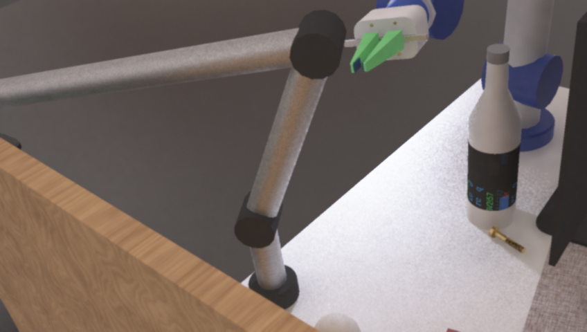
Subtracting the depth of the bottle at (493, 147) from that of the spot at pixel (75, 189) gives -548 mm.
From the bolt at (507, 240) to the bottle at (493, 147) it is 154 mm.
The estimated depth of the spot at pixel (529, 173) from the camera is 1172 mm.
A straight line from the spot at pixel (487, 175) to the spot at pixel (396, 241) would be 179 mm long.
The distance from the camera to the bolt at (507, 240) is 1029 mm.
